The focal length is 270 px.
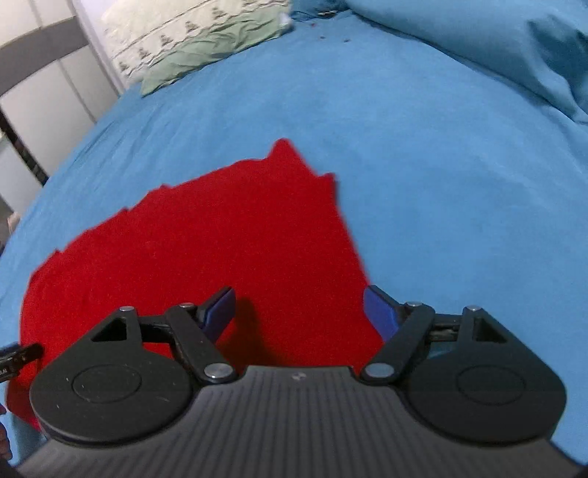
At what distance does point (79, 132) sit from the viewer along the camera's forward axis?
3.249ft

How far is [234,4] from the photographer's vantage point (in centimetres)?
87.0

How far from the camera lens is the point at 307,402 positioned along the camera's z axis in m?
0.049

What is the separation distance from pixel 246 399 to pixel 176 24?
145.1cm

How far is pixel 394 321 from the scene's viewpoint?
99 millimetres

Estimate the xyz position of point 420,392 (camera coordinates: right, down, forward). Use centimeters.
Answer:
(2.6, 3.4, 4.8)

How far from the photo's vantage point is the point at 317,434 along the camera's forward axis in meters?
0.040

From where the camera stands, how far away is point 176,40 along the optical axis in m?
0.957

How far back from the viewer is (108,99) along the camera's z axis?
118.8cm

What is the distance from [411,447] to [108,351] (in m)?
0.075

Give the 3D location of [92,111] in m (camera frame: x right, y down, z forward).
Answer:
(-1.153, -0.691, 1.081)

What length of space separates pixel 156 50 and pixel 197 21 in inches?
10.13

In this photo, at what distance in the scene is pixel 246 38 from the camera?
30.28 inches

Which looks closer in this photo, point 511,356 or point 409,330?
point 511,356

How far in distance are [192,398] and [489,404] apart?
6.5 centimetres

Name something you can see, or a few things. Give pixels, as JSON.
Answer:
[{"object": "point", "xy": [285, 154]}]

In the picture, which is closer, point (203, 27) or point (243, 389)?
point (243, 389)
